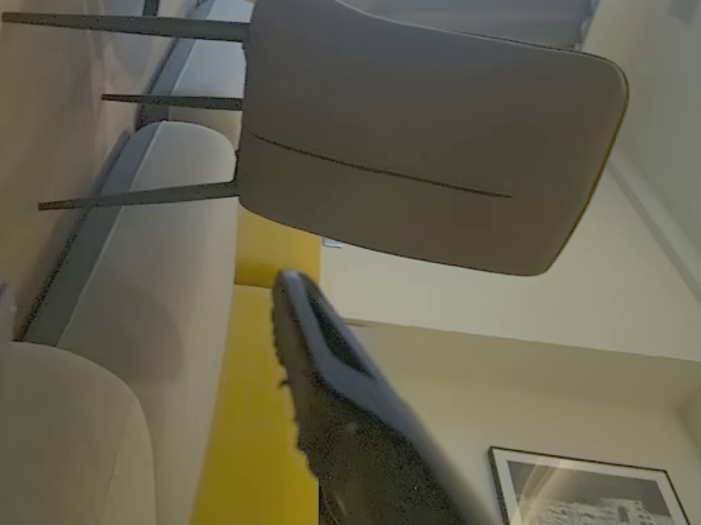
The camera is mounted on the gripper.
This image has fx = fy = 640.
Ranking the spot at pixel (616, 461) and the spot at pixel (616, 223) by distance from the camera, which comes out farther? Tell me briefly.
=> Probably the spot at pixel (616, 223).
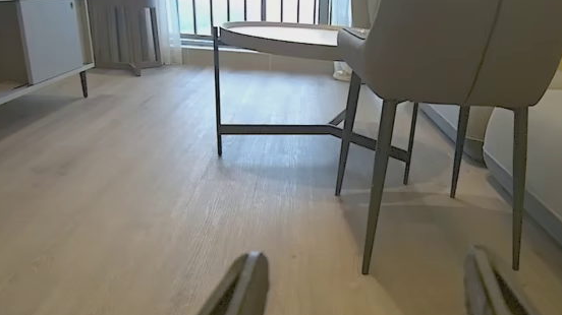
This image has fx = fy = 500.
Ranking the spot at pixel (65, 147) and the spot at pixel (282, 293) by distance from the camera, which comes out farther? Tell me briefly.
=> Probably the spot at pixel (65, 147).
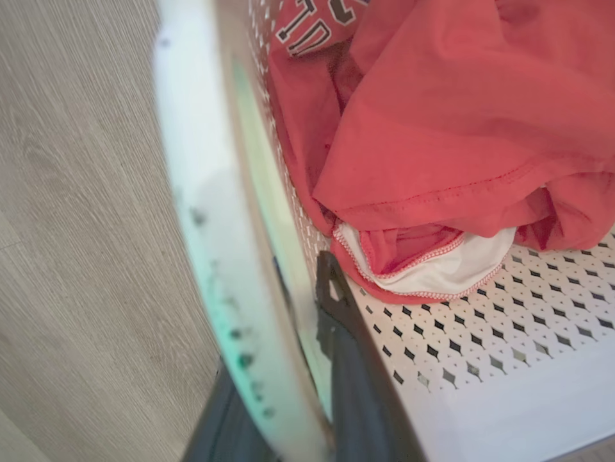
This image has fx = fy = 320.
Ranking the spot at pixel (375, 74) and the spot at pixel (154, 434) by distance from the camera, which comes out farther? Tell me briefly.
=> Probably the spot at pixel (154, 434).
